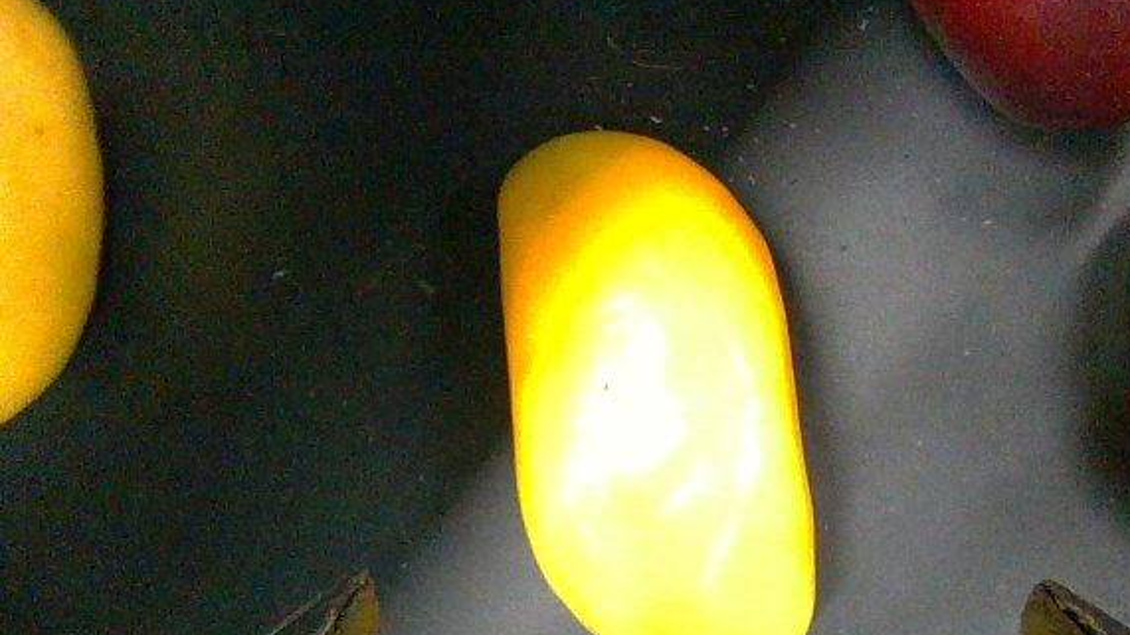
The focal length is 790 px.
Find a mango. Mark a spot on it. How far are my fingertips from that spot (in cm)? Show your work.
Where the fingertips would meet: at (695, 606), depth ≈ 10.0 cm
Mango: at (652, 408), depth ≈ 14.4 cm
Ahead = object depth − fingertip depth = 14.4 − 10.0 = 4.4 cm
Right of the fingertips ≈ -0.5 cm
Down from the fingertips ≈ -2.6 cm
Distance = √(ahead² + right² + down²) = √(4.4² + (-0.5)² + (-2.6)²) = 5.1 cm
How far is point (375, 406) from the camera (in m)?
0.207
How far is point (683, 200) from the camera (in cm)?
15.0
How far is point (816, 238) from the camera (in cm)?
18.4
